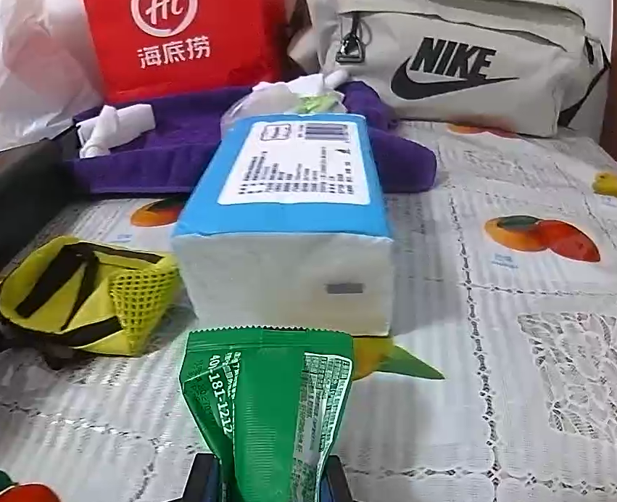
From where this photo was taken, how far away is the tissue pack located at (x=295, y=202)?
18.6 cm
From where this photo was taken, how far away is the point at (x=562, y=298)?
21.9 cm
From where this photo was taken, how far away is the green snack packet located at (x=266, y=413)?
11.2 cm
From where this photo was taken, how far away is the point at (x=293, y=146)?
24.1 cm
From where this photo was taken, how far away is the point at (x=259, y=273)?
18.2 cm
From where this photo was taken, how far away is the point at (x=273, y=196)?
19.1 cm
